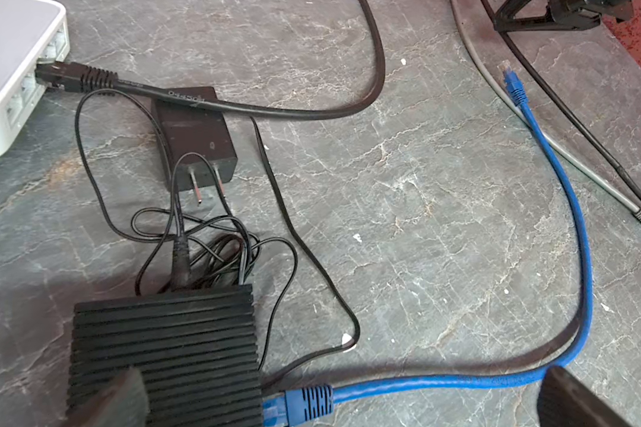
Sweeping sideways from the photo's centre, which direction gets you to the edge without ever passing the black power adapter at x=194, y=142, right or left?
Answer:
Right
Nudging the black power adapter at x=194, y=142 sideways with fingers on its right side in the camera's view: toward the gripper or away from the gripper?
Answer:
Away from the gripper
